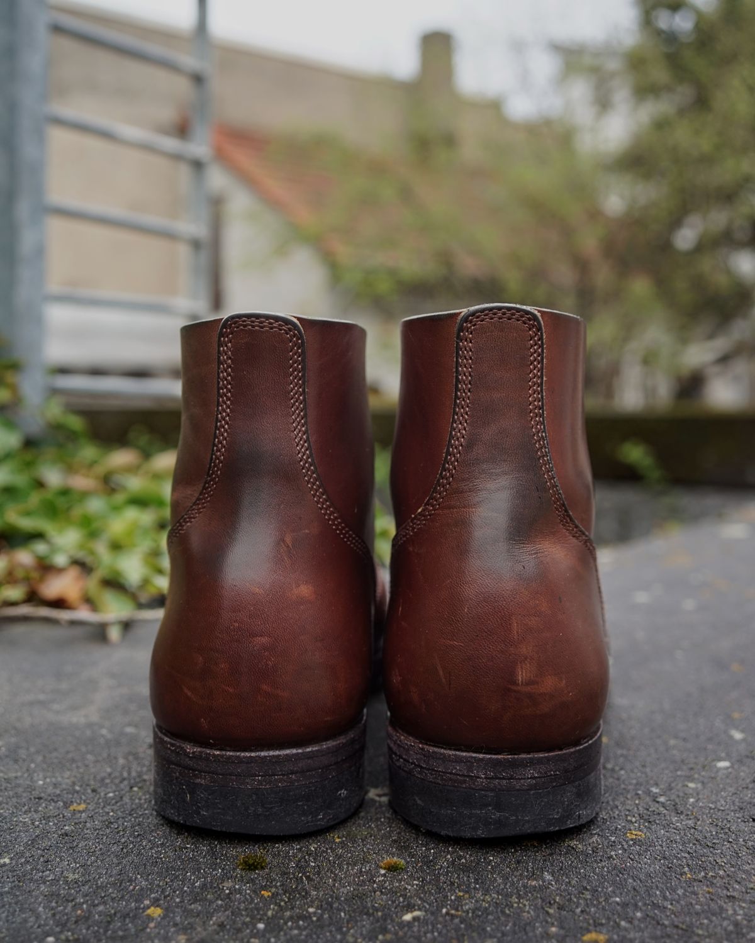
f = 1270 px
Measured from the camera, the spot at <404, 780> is 43.1 centimeters away.
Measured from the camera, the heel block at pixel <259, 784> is 41.9 centimeters away.
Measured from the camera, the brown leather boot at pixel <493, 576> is 42.6 centimeters away.
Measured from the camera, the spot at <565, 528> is 44.0 centimeters away.
